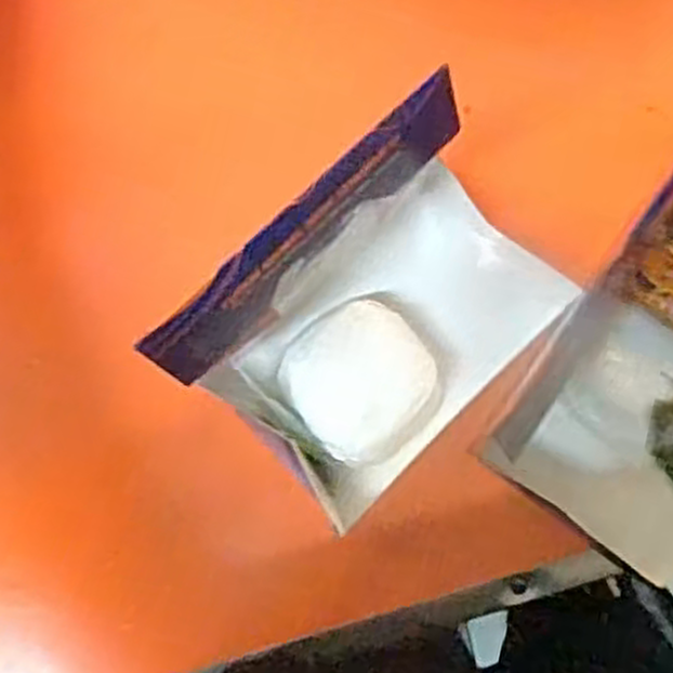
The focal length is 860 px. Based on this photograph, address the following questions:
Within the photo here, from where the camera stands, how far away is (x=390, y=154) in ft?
1.207

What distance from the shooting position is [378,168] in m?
0.370

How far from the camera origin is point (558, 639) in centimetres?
46.9

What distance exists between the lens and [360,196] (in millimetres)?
376

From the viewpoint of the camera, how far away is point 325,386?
44.9 cm

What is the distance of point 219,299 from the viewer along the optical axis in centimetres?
35.5

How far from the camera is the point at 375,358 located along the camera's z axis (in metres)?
0.453
